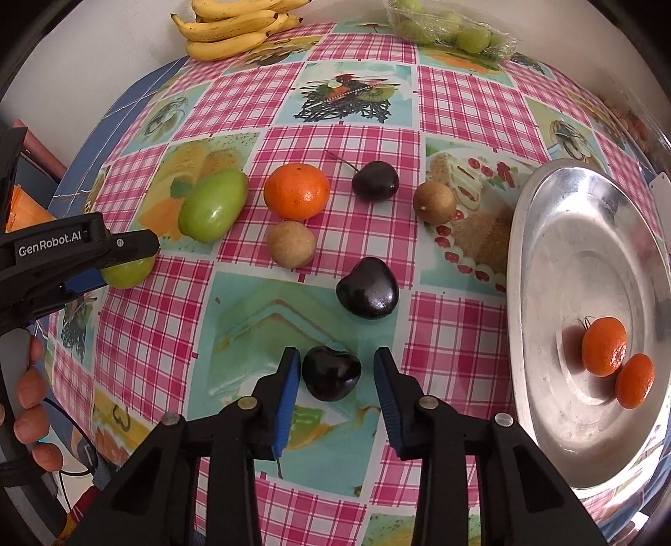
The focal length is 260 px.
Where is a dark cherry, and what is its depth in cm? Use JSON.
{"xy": [331, 374], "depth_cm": 11.1}
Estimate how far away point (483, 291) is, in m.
0.129
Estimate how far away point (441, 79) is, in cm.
17.8
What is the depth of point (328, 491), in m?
0.110
